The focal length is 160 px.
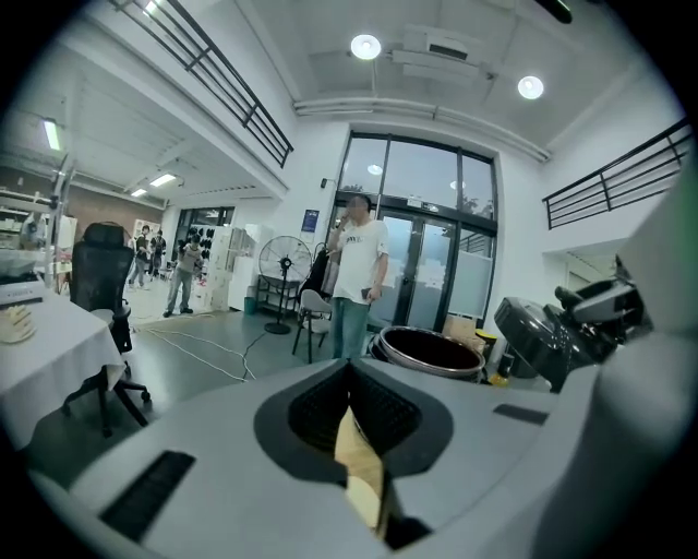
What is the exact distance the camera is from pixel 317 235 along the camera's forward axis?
9.869 ft

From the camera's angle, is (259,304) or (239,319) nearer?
(239,319)

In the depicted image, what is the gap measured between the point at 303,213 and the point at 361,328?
2.601 m

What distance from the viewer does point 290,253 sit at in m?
2.410

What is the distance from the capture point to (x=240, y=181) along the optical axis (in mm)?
2909

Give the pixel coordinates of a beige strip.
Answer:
[361,470]

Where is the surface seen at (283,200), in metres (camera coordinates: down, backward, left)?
(-1.656, -3.121, 1.344)

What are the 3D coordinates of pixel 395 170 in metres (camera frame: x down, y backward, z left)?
(-2.326, -3.079, -1.023)

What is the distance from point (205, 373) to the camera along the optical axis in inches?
39.84

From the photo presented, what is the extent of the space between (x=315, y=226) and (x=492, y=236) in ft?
12.151

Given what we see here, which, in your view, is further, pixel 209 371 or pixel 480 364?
pixel 209 371

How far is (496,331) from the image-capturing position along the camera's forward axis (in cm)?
244.0

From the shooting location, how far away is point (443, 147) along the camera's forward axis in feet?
9.457

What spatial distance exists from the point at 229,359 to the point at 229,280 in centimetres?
204.7

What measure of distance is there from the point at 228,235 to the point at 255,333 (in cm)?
213.8

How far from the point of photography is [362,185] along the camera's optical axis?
317.6 centimetres

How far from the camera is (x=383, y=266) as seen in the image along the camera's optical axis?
52.25 inches

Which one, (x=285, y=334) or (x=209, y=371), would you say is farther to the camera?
(x=285, y=334)
